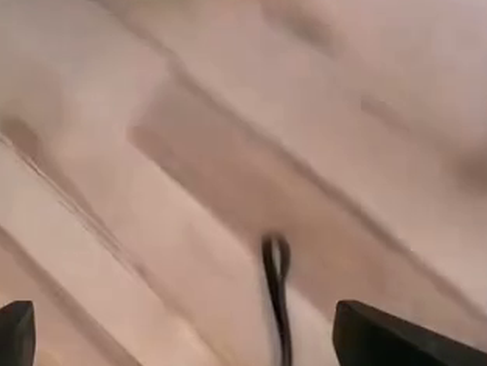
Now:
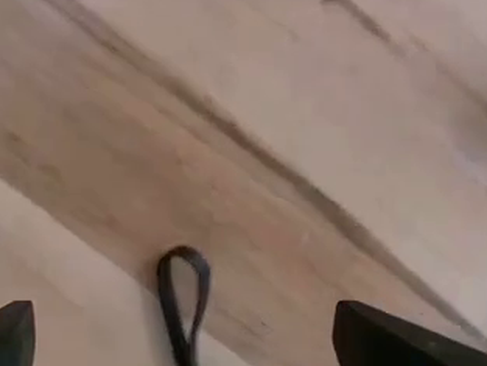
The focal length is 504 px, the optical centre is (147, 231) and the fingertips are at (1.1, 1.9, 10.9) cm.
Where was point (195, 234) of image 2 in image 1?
[287, 222]
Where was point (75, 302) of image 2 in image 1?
[219, 263]
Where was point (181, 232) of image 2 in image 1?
[276, 225]
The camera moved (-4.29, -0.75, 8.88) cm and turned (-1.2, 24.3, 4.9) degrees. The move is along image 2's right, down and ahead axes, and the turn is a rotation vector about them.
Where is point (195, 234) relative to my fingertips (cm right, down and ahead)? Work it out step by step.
In image 1: (287, 222)
Lens distortion: small
With the camera's turn undone = (287, 222) rotated by (1.2, -24.3, -4.9) degrees = (68, 209)
Shift in x = 68 - 195 = -127 px
Pixels from centre = 68 - 147 = -79 px
Depth = (focal length * move right - pixels from centre * move ahead) / shift = (504 * (-4.29) - (-79) * 8.88) / (-127) = (-2162.16 - (-701.52)) / (-127) = -1460.64 / (-127) = 11.5 cm
Right of the camera = (x - centre x) * depth / focal length = (195 - 147) * 11.5 / 504 = 1.1 cm
Down from the camera = (y - centre y) * depth / focal length = (234 - 231) * 11.5 / 504 = 0.1 cm
Offset = (right, down, depth) - fingertips = (1.1, 0.1, 11.5) - (1.1, 1.9, 10.9) = (0.0, -1.8, 0.6) cm
Is that point where the fingertips would close? maybe
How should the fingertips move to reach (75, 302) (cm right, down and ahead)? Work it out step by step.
In image 1: (219, 263)
Lens distortion: small
With the camera's turn undone = (219, 263) rotated by (1.2, -24.3, -4.9) degrees = (3, 256)
Shift in x = 3 - 75 = -72 px
Pixels from centre = 3 - 147 = -144 px
Depth = (focal length * move right - pixels from centre * move ahead) / shift = (504 * (-4.29) - (-144) * 8.88) / (-72) = (-2162.16 - (-1278.72)) / (-72) = -883.44 / (-72) = 12.3 cm
Right of the camera = (x - centre x) * depth / focal length = (75 - 147) * 12.3 / 504 = -1.8 cm
Down from the camera = (y - centre y) * depth / focal length = (302 - 231) * 12.3 / 504 = 1.7 cm
Offset = (right, down, depth) - fingertips = (-1.8, 1.7, 12.3) - (1.1, 1.9, 10.9) = (-2.9, -0.2, 1.4) cm
Is that point where the fingertips would close? maybe
